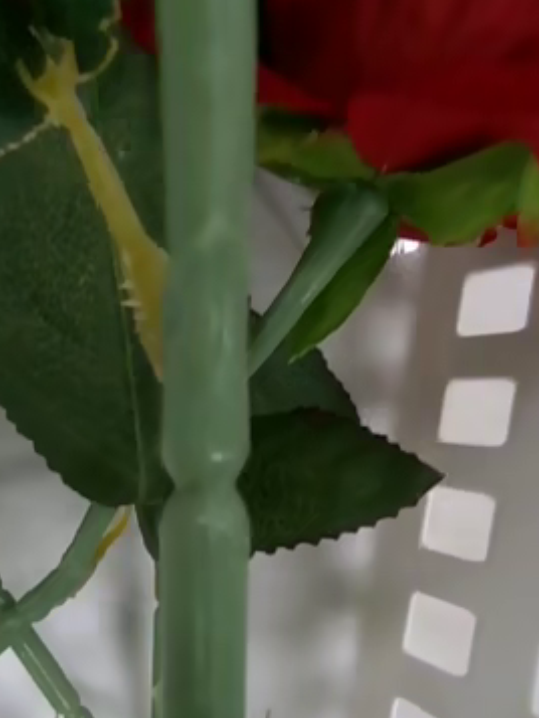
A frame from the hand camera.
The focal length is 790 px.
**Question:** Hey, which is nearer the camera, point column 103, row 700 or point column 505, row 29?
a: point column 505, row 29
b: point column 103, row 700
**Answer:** a

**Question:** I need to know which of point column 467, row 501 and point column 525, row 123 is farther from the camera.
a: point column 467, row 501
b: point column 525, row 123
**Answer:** a

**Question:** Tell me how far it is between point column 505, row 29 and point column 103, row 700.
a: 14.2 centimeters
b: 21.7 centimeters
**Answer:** a

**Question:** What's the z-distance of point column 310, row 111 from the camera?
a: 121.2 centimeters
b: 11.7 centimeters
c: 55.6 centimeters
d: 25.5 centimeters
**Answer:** b

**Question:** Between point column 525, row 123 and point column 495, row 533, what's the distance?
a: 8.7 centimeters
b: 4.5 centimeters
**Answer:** a

